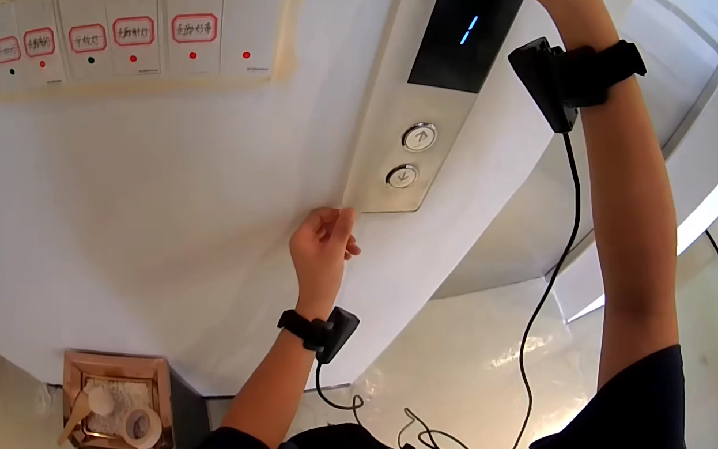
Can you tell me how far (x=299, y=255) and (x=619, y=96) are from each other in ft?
1.070

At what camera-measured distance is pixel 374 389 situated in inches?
57.78

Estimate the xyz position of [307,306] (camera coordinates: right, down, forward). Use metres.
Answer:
(-0.055, 0.089, 0.373)

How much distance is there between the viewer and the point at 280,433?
0.350 meters

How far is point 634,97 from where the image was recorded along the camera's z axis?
15.0 cm

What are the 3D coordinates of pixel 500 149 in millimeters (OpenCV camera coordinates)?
(163, -85, 378)

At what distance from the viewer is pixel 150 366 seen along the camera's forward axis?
70.6cm

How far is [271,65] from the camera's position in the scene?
0.775ft

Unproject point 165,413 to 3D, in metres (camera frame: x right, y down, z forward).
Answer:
(-0.454, 0.456, 0.653)

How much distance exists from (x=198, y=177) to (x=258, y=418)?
261 mm

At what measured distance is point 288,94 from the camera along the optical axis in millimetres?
269

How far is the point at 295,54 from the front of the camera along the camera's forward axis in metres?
0.240

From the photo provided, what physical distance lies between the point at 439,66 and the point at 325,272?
0.232 metres

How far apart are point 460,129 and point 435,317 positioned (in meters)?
1.486

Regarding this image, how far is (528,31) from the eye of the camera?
0.221 m

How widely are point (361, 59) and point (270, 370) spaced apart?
1.052ft

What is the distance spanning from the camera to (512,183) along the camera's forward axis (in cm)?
44.0

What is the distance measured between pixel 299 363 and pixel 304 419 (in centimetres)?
127.5
